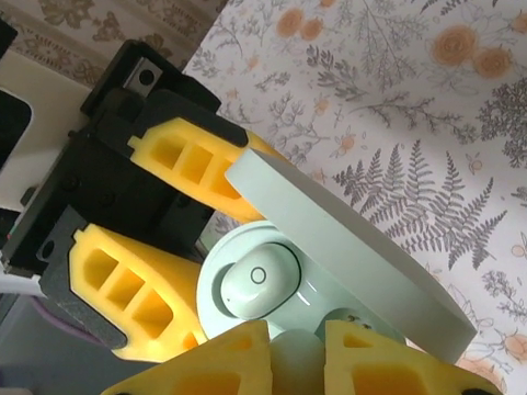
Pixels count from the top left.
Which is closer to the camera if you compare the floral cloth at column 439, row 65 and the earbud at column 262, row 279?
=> earbud
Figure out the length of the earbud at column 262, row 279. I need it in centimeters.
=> 2.2
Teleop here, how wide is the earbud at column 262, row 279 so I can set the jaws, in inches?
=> 0.6
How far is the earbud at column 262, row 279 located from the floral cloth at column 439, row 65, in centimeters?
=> 34.2
